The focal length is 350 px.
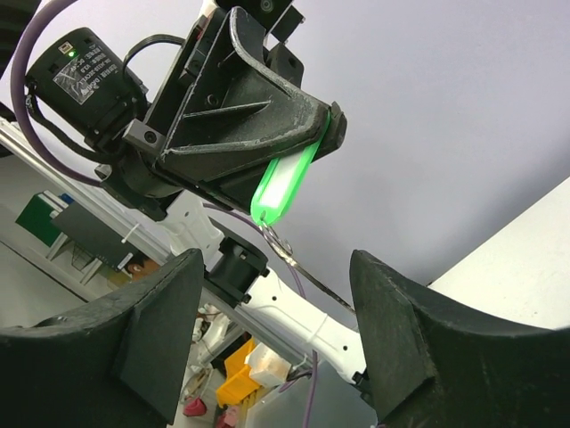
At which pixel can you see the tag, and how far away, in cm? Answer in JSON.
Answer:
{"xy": [283, 185], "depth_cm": 12.3}

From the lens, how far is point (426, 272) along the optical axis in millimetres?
776

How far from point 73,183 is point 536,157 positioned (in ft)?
3.027

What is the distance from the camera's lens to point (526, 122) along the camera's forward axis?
0.650 m

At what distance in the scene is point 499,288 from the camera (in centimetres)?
58.7

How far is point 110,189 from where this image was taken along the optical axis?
11.55 inches

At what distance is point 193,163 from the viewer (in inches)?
6.23

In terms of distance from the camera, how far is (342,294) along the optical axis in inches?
31.87

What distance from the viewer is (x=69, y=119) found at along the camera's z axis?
229mm

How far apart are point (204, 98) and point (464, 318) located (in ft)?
0.484

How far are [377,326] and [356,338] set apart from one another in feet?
1.399

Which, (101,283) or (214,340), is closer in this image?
(214,340)

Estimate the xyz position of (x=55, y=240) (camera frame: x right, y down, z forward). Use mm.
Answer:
(-1714, 207, 2617)

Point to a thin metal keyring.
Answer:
[283,243]

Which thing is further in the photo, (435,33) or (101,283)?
(101,283)

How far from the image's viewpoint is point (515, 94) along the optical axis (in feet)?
2.082

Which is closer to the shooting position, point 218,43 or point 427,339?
point 427,339

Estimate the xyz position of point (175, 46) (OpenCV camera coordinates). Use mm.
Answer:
(-197, -304, 639)

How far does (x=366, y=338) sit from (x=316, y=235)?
639 millimetres
